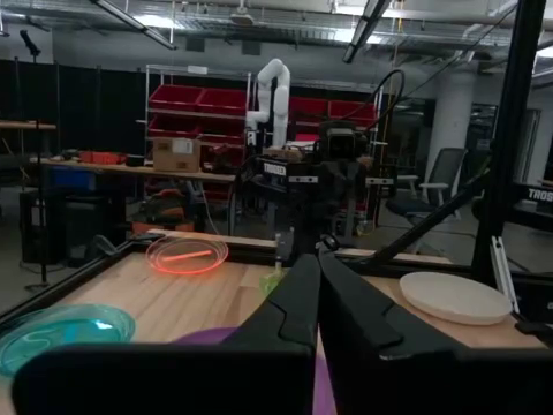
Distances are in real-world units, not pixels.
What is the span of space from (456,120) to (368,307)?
526.1cm

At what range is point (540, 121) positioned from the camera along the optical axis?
4.54m

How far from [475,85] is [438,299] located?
497.7cm

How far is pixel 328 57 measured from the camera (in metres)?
4.90

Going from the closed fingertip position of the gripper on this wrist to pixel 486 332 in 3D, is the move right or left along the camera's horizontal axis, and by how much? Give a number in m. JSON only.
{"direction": "right", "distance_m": 0.315}

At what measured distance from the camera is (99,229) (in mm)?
2958

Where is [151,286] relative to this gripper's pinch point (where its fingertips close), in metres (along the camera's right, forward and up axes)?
(-0.228, 0.537, -0.116)

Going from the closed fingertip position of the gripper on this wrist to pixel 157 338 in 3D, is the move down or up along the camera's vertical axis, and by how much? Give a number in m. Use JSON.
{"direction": "down", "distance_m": 0.151}

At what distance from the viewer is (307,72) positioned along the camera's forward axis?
491.9 cm

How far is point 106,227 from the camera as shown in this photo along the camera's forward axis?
116.98 inches

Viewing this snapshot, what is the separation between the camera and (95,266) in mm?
678

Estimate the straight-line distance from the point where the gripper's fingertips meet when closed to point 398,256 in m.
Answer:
0.78

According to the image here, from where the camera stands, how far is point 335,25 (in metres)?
4.68

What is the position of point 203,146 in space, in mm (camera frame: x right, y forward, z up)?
(-611, 3166, 507)

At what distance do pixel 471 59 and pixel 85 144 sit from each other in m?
4.75

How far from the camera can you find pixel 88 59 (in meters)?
4.79

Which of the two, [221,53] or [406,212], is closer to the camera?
[406,212]

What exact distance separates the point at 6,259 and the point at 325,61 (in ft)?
13.50

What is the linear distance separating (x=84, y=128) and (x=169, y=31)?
169.6cm

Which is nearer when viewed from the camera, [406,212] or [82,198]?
[82,198]

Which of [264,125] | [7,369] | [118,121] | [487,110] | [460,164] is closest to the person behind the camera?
[7,369]

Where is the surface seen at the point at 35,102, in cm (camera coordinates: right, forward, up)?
(-261.1, 411.2, 114.1)

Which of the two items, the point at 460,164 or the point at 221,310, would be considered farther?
the point at 460,164

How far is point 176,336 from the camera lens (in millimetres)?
499

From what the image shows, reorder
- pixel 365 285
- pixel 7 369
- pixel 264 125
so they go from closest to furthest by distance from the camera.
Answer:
pixel 365 285 → pixel 7 369 → pixel 264 125

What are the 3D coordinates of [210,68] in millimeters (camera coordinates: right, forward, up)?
(-850, 4856, 1790)

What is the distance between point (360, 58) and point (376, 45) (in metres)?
0.27
